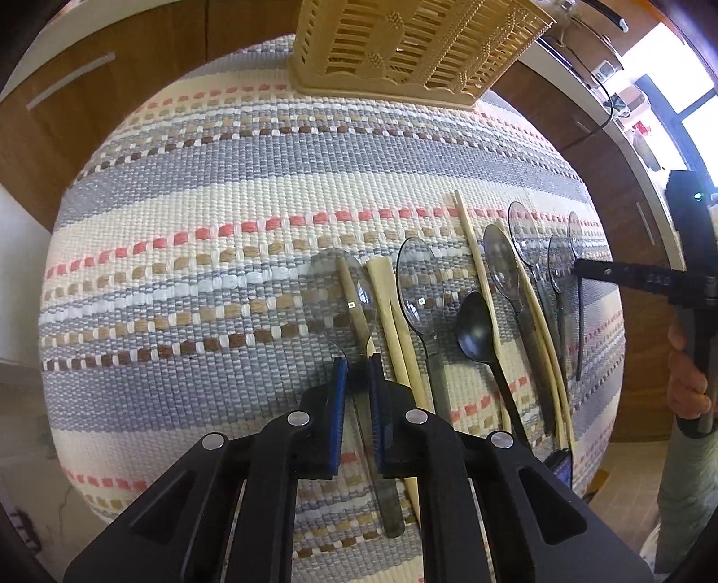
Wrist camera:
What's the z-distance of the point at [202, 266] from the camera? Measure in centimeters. 11.4
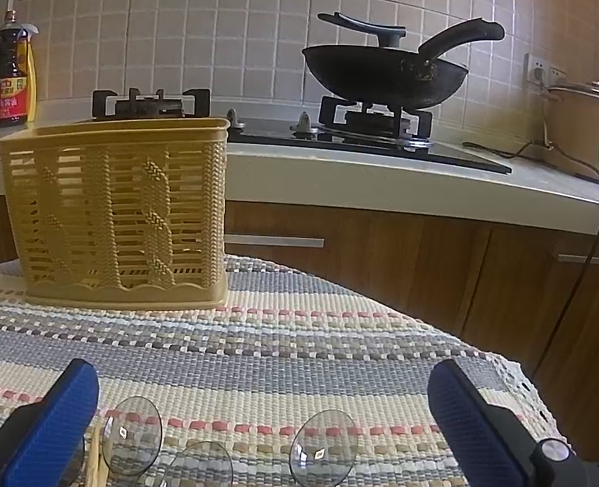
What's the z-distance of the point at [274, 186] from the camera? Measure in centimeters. 42.0
